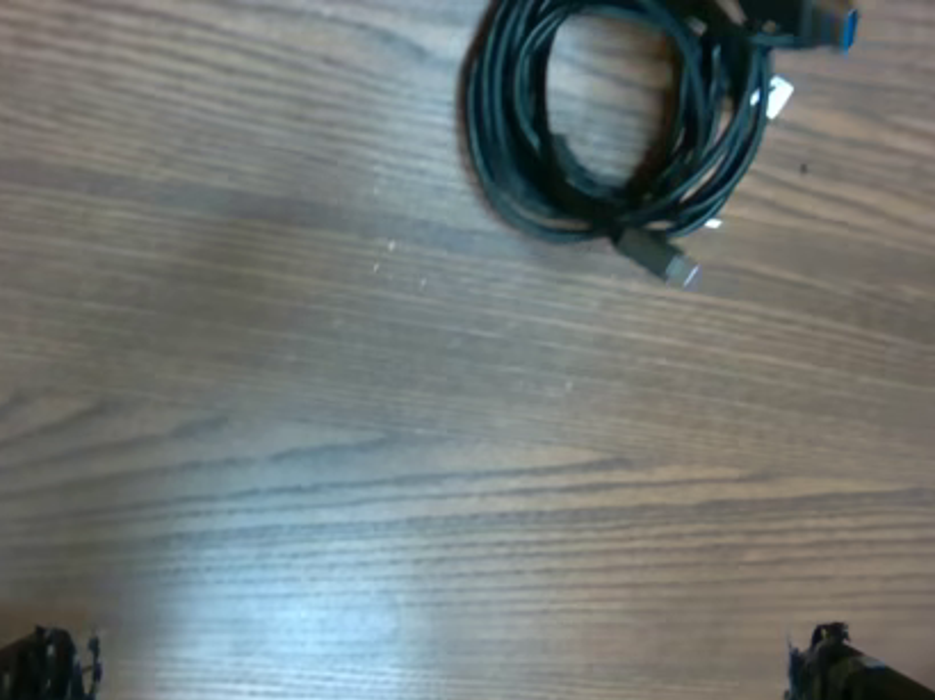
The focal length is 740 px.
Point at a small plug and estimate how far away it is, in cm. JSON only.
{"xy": [641, 242], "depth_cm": 24.9}
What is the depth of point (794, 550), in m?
0.369
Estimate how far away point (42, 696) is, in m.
0.087
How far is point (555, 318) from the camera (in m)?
0.317
